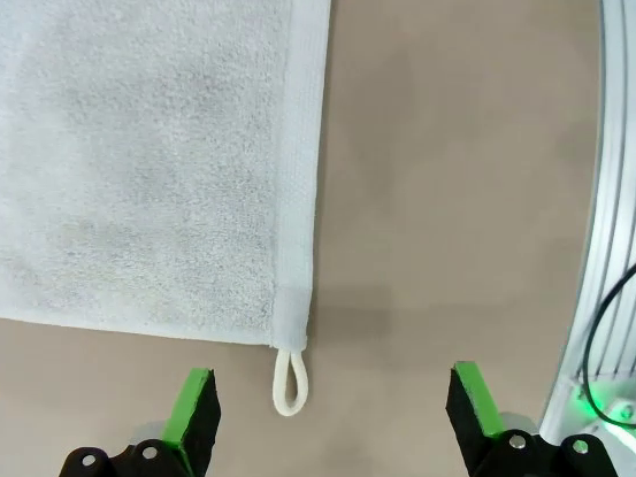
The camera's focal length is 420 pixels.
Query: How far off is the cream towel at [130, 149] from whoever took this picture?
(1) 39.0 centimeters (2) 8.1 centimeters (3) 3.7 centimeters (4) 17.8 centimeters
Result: (4)
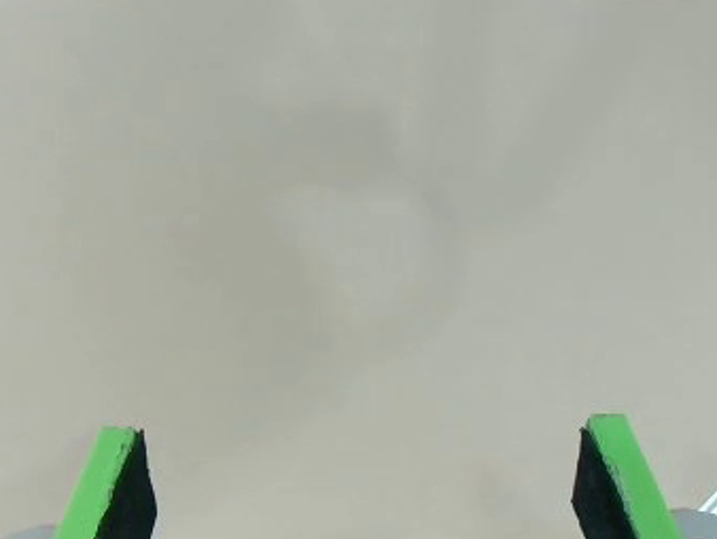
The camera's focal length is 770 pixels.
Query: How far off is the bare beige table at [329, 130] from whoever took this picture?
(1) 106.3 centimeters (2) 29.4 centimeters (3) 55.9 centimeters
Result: (2)
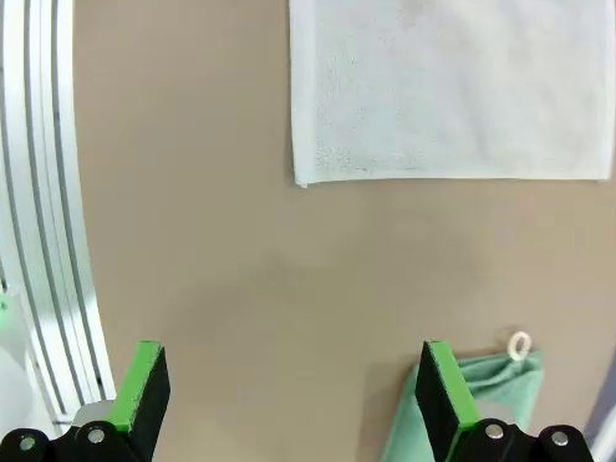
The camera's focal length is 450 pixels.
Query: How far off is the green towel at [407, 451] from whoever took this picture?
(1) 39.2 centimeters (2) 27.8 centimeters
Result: (1)
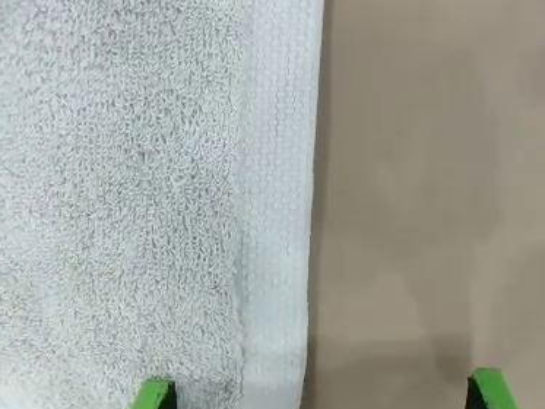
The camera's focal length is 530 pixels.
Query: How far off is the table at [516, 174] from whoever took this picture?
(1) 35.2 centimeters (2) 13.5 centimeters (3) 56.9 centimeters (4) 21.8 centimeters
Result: (2)
